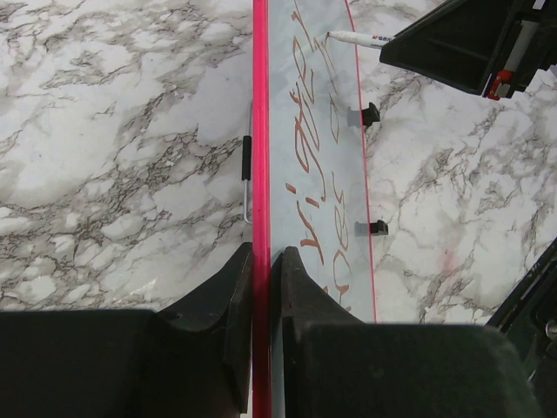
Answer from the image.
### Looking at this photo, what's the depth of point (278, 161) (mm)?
about 155 mm

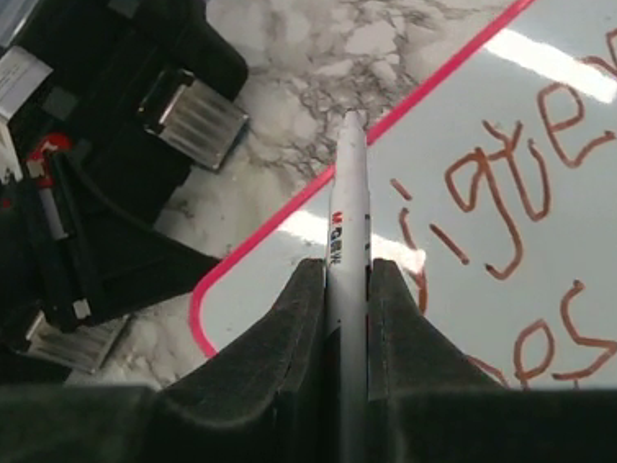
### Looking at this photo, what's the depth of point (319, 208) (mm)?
about 319 mm

